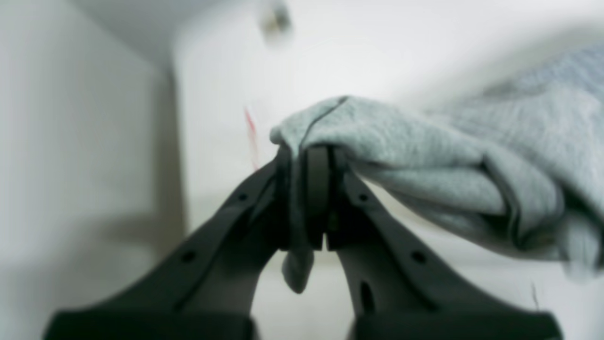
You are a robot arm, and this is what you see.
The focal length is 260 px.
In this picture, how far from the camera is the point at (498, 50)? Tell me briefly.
From the lens, the point at (498, 50) is about 0.354 metres away.
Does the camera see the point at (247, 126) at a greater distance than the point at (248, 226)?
yes
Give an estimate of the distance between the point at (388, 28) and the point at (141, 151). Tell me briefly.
The point at (388, 28) and the point at (141, 151) are 0.540 metres apart.
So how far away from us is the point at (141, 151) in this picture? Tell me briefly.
The point at (141, 151) has a depth from the camera of 0.544 metres.
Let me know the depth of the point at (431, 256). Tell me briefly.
The distance between the lens and the point at (431, 256) is 0.064 metres.
